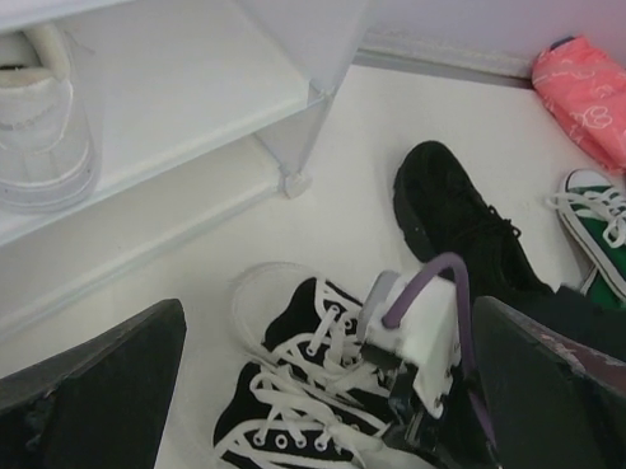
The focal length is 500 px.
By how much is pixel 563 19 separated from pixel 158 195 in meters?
0.684

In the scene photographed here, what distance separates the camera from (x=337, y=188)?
0.629 metres

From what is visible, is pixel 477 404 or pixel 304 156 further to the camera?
pixel 304 156

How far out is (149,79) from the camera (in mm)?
433

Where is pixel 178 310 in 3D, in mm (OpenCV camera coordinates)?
(-38, 22, 144)

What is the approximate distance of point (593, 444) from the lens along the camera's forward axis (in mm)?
77

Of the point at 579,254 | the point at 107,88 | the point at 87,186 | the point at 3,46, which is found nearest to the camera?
the point at 3,46

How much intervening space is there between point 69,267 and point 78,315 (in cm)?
4.7

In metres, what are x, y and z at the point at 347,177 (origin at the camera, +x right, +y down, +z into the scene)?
(0.046, -0.074, 0.643)

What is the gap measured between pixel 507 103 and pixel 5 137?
29.13 inches

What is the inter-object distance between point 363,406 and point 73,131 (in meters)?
0.274

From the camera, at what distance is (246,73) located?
468mm

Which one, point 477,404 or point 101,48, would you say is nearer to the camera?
point 477,404

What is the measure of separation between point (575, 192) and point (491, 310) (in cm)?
68.6

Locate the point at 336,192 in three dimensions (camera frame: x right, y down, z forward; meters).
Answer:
(0.030, -0.053, 0.625)

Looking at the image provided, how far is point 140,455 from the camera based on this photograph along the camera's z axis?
11.4 centimetres

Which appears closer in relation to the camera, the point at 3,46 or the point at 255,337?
the point at 3,46

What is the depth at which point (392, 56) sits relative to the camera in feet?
2.537

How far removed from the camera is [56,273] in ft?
1.556

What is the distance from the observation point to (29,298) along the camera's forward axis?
0.458 meters

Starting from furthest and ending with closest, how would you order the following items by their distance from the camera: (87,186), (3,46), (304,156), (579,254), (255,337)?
1. (579,254)
2. (304,156)
3. (255,337)
4. (87,186)
5. (3,46)

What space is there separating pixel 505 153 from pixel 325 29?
433 millimetres

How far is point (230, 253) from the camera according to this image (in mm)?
547
